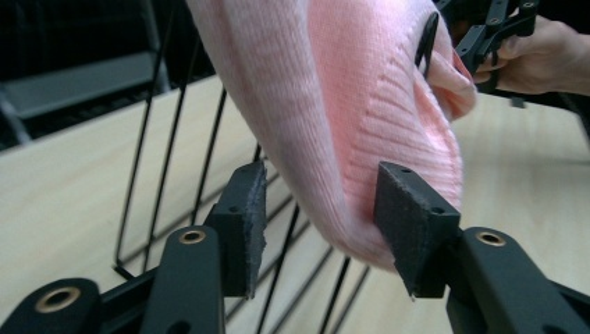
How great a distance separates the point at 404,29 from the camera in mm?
123

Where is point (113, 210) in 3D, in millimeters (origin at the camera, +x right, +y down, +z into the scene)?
(-168, 40, 277)

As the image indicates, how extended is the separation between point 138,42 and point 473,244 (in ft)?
6.471

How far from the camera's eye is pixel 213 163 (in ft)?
1.134

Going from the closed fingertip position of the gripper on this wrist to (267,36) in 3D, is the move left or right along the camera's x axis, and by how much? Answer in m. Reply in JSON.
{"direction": "left", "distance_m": 0.018}

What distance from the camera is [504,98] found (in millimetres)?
545

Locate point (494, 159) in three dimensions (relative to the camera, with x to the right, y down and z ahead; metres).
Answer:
(0.249, -0.010, 0.374)

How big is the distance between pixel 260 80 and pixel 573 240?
1.068 feet

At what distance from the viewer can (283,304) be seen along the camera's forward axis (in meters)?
0.210

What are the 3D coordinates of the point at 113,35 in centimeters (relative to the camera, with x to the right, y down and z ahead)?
(-93.5, -67.8, 154.1)

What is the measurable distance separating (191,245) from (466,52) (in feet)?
0.659

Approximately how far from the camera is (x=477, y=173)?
0.348 m

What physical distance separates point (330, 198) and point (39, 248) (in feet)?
0.850

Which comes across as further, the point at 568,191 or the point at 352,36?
the point at 568,191

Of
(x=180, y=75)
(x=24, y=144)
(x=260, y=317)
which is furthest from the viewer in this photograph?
(x=180, y=75)

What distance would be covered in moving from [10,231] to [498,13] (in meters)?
0.413

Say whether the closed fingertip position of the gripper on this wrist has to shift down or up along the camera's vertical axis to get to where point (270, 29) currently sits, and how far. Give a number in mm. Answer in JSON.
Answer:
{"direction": "up", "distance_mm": 48}

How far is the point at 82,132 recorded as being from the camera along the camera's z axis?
39.0cm

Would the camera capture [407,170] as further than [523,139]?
No

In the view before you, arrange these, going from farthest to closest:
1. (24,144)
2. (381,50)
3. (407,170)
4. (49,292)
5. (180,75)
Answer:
(180,75) → (24,144) → (381,50) → (407,170) → (49,292)

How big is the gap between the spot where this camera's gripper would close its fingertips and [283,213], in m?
0.174

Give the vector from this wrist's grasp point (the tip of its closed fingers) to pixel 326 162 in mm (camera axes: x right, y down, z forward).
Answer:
(1, -9, -7)

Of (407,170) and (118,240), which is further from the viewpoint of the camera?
(118,240)

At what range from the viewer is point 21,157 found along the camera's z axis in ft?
1.113

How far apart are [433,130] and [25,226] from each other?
325 millimetres

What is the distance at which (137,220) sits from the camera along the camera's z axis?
10.58 inches

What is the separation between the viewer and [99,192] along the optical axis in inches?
11.68
